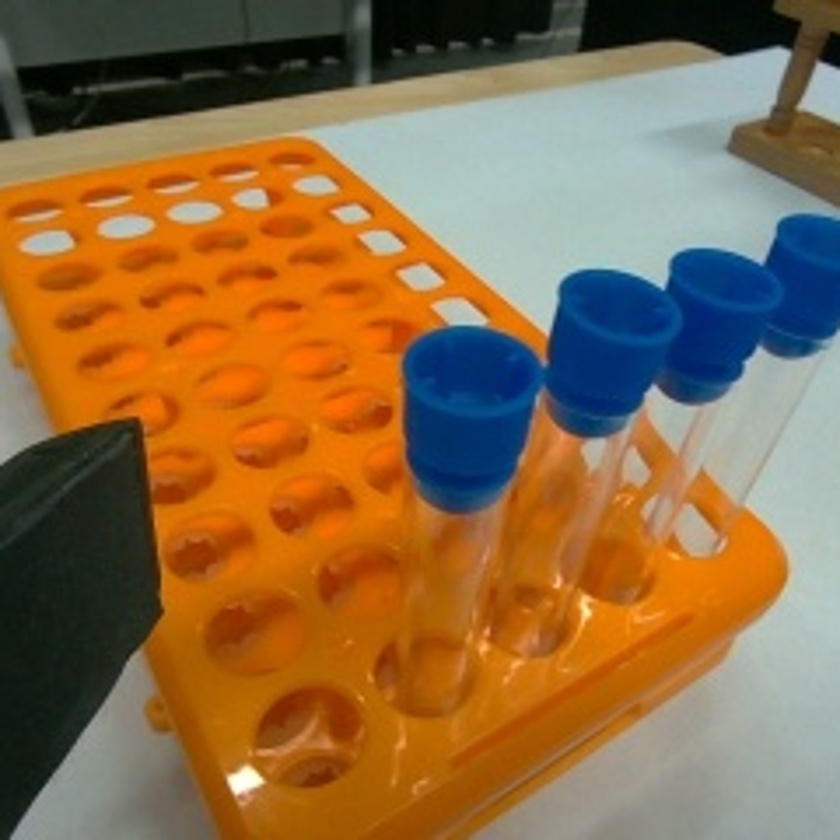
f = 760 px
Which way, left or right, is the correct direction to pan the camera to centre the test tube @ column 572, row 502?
right
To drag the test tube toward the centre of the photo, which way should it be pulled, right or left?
left
